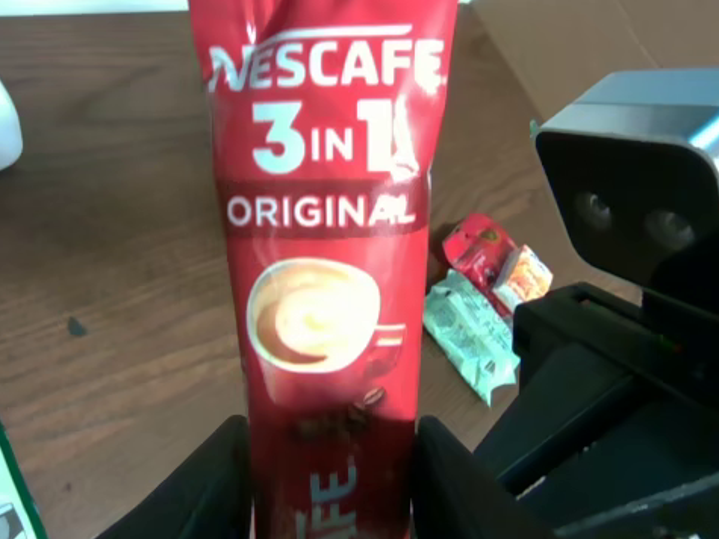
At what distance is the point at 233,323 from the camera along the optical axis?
40.0 centimetres

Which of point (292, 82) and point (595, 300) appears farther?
point (595, 300)

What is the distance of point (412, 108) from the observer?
2.57 inches

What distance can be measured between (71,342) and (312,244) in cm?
33.0

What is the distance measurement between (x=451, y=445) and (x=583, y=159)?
0.209 feet

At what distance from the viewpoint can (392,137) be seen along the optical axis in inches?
2.58

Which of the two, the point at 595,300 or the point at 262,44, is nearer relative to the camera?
the point at 262,44

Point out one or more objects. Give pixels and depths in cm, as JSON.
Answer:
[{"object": "red wrapper", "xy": [497, 261], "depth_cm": 56.1}, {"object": "green wrapper", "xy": [468, 336], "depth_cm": 50.5}]

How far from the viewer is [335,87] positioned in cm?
6.3

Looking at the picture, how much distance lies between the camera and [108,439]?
319 millimetres

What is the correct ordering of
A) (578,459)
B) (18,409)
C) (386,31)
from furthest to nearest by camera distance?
(18,409), (578,459), (386,31)

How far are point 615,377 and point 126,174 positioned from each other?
39.3 cm

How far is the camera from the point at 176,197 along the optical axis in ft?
1.362

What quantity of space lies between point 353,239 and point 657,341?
0.099 m

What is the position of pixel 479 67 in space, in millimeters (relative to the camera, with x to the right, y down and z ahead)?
(185, -316, 779)

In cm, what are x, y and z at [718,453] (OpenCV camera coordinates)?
(6.7, 3.5, 9.6)

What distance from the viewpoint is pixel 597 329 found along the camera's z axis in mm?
135

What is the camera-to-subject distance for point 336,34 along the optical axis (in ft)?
0.201
